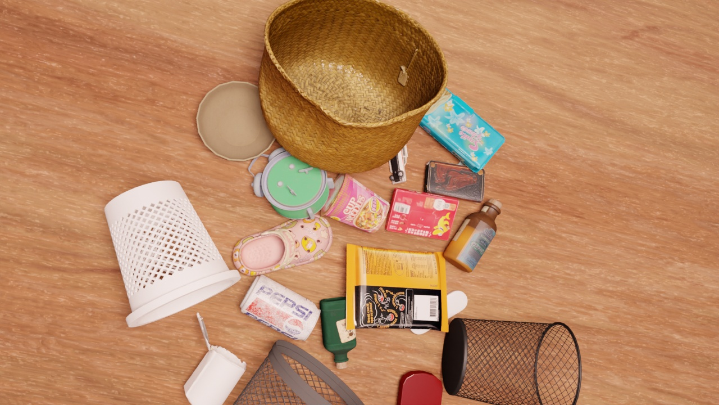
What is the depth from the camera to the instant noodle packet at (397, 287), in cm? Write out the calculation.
Edges: (345, 287), (446, 287)
Real size parallel to the image plane ≈ 19.6 cm
Size in the image = 446 − 345 = 101 px
Focal length ≈ 520 px
Distance from the camera = focal length × real size ÷ size in the image = 520 × 19.6 ÷ 101 = 100.9 cm
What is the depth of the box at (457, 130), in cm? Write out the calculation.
Edges: (431, 106), (491, 157)
Real size parallel to the image plane ≈ 16.2 cm
Size in the image = √((491 − 431)² + (157 − 106)²) = 79 px
Distance from the camera = focal length × real size ÷ size in the image = 520 × 16.2 ÷ 79 = 106.6 cm
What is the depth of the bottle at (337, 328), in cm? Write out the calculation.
Edges: (335, 297), (342, 368)
Real size parallel to the image plane ≈ 13.7 cm
Size in the image = √((342 − 335)² + (368 − 297)²) = 71 px
Distance from the camera = focal length × real size ÷ size in the image = 520 × 13.7 ÷ 71 = 100.3 cm
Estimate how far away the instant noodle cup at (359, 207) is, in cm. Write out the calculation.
Edges: (331, 193), (386, 218)
Real size parallel to the image plane ≈ 11.7 cm
Size in the image = √((386 − 331)² + (218 − 193)²) = 60 px
Distance from the camera = focal length × real size ÷ size in the image = 520 × 11.7 ÷ 60 = 101.4 cm
